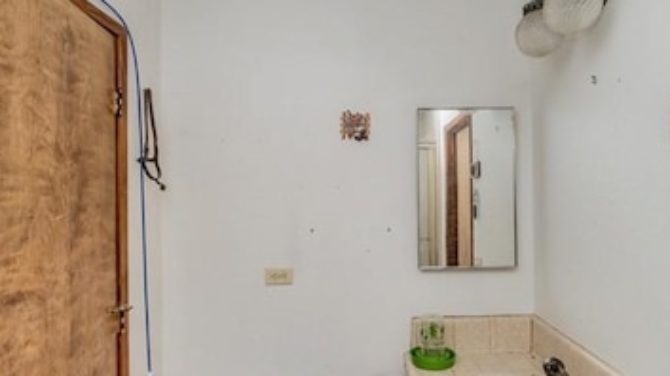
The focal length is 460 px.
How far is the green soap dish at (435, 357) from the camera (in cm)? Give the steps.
Edge pixels: (410, 357), (455, 359)
Actual size ≈ 17.4 cm
Apparent size = √((455 − 410)² + (359 − 357)²) = 45 px
Depth = focal length × actual size ÷ apparent size = 460 × 17.4 ÷ 45 = 177.9 cm
